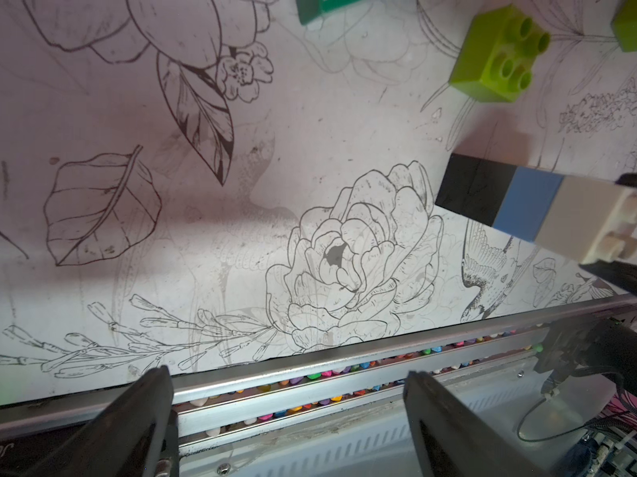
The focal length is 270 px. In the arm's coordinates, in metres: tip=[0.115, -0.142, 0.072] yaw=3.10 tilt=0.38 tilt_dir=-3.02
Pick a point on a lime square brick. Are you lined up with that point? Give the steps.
Lime square brick: pixel (503, 45)
Going straight down, the gripper lands at: (249, 283)
Offset right in the image ≈ 0.127 m
Offset up in the image ≈ 0.110 m
Image right, in the arm's axes = (cos(yaw), sin(yaw)) = (cos(3.10), sin(3.10)) = (-0.999, 0.042)
Image up, in the arm's axes = (-sin(yaw), cos(yaw)) = (-0.042, -0.999)
Move = offset right * image right + offset up * image up = 0.127 * (-0.999, 0.042) + 0.110 * (-0.042, -0.999) = (-0.131, -0.105) m
New position = tip + move = (0.115, -0.142) + (-0.131, -0.105) = (-0.016, -0.247) m
Distance to move = sqrt((-0.131)^2 + (-0.105)^2) = 0.168 m
Lined up (within 0.02 m)? 0.168 >= 0.02, so no
